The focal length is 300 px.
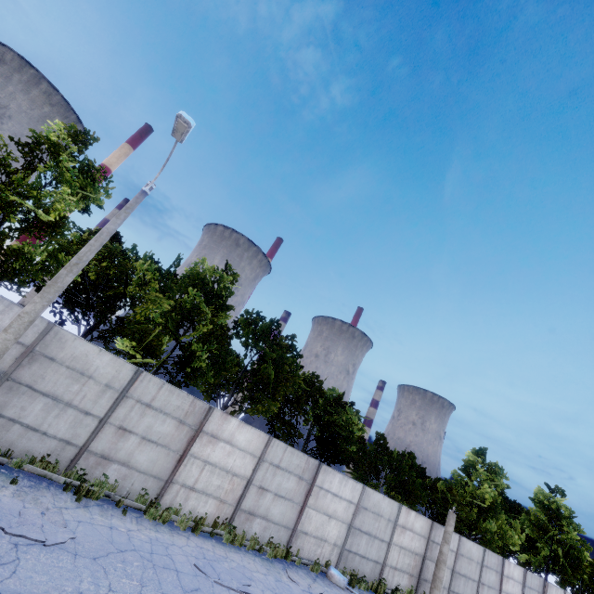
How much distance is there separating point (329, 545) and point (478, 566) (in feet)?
40.9

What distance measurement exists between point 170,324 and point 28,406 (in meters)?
5.70

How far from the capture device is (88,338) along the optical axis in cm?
6712

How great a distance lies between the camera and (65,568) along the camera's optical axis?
6.02 metres

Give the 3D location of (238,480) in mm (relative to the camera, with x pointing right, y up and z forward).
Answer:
(-2321, -7334, 11883)

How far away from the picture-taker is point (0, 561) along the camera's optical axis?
17.8 ft

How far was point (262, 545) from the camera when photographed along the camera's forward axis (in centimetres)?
1141

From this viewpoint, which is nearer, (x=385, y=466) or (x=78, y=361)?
(x=78, y=361)

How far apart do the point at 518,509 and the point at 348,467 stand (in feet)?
98.0

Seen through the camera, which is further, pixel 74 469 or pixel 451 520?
pixel 451 520

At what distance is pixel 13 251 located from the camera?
12312mm

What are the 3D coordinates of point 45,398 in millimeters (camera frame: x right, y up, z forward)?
(-7775, -3136, 9164)

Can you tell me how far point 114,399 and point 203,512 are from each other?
5422 millimetres

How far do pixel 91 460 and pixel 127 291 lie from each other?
23.2ft

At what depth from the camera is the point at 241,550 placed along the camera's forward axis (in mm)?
10750

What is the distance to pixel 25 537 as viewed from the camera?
6156 mm

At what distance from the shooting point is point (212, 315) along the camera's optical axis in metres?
15.1

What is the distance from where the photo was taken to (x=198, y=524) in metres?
10.2

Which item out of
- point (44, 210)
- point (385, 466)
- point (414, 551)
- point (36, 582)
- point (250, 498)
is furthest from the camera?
point (385, 466)

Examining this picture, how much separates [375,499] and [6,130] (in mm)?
93298

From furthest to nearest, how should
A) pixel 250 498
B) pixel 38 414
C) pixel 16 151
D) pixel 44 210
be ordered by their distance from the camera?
pixel 16 151, pixel 44 210, pixel 250 498, pixel 38 414

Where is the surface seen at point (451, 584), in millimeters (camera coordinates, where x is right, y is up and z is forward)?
(8927, -16593, 17156)
